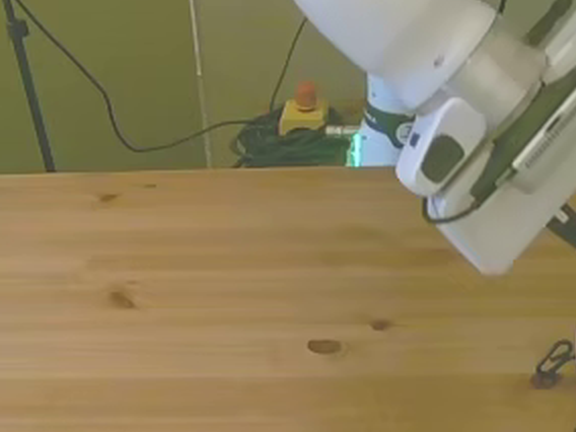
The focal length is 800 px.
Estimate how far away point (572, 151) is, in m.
0.551
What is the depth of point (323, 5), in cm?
51.8
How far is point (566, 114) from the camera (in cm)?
54.7
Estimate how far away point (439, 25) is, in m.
0.512
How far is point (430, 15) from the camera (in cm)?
51.0
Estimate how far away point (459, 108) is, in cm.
52.3
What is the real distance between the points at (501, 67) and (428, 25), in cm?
5.5
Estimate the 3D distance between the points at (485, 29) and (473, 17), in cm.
1.6
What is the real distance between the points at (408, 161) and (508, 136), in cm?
6.9
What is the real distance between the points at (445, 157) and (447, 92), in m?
0.043
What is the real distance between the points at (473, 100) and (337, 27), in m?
0.100
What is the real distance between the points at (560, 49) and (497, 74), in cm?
5.8
